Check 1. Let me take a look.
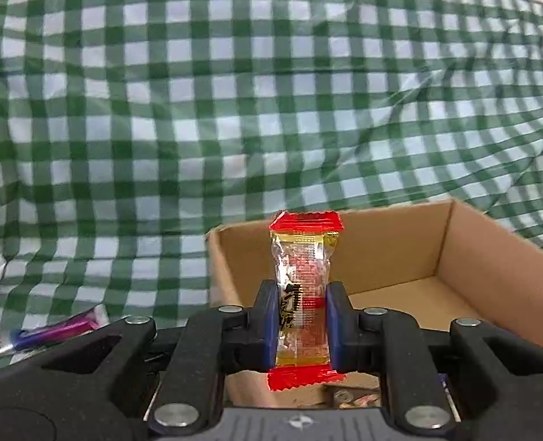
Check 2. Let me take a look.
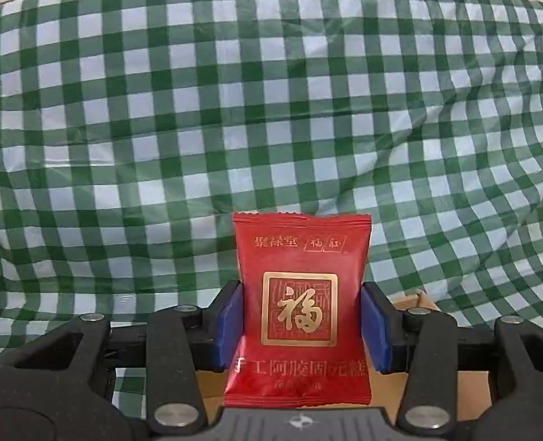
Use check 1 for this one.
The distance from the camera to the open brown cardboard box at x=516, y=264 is 374 mm.
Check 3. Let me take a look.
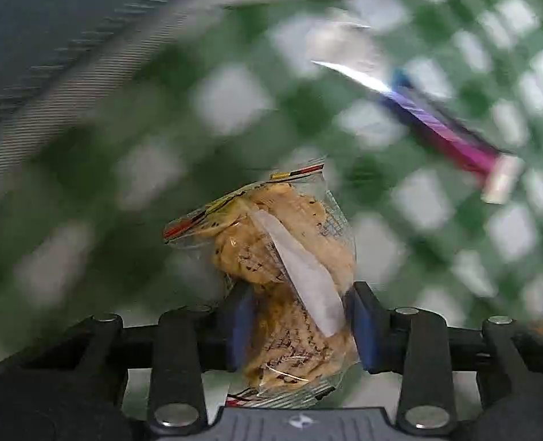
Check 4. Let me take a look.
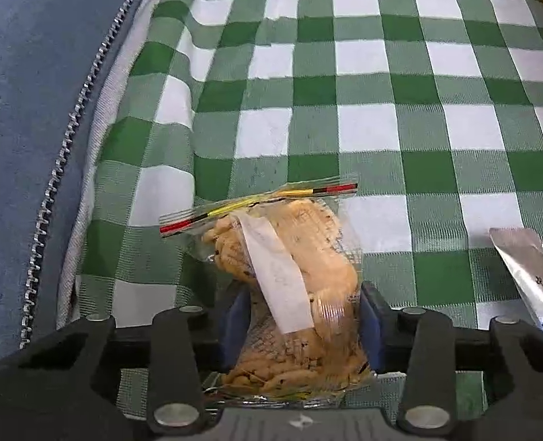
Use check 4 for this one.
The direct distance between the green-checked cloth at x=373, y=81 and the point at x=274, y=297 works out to 165 mm.
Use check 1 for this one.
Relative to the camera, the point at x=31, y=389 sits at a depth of 64 mm.
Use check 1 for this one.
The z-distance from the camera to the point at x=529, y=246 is 356 mm.
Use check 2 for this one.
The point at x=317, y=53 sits 563 mm from the camera.
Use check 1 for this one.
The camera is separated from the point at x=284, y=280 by 151 mm.
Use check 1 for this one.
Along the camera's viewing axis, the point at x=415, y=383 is 69 mm out.
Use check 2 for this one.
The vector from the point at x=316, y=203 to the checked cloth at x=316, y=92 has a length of 158 mm.
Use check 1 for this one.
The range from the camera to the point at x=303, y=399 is 312 mm.
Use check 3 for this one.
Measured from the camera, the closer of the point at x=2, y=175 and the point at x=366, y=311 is the point at x=366, y=311.
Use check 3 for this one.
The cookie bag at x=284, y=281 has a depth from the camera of 145 mm.
